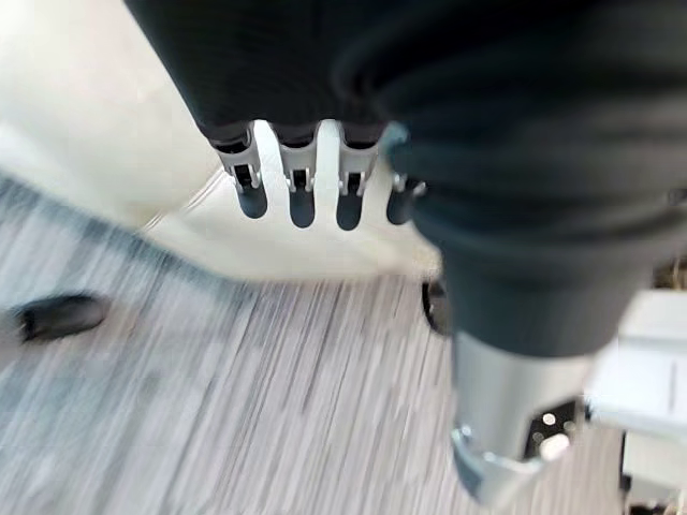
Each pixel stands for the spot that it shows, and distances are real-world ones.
### What's the spatial distance between point (x=64, y=124) and point (x=183, y=200)?
11.2 centimetres

### Is point (x=402, y=498) nearer the camera than point (x=362, y=330) is?
nope

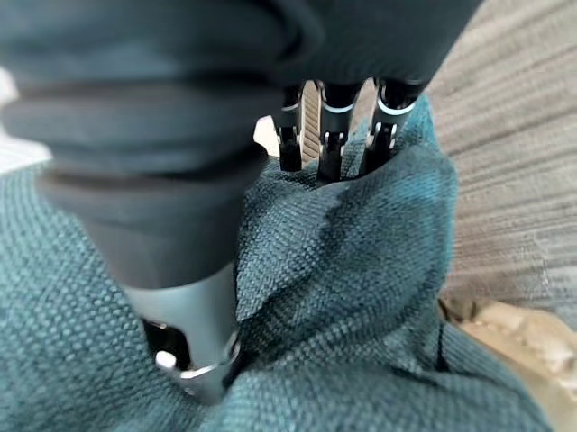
### What's the spatial distance between point (x=126, y=215) and point (x=364, y=370)?
7.2 centimetres

### Is point (x=126, y=215) nearer the camera than point (x=364, y=370) is?
yep

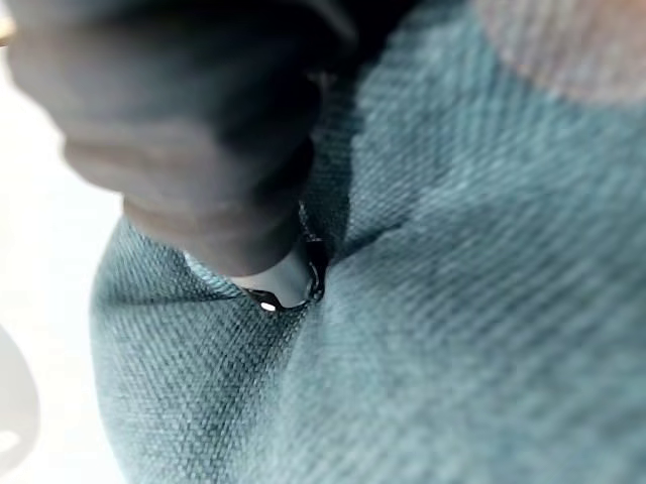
### What's the spatial distance between point (x=344, y=369) and point (x=436, y=165)?
4.7 centimetres

### Is point (x=349, y=142) nearer the camera than point (x=213, y=63) is?
nope

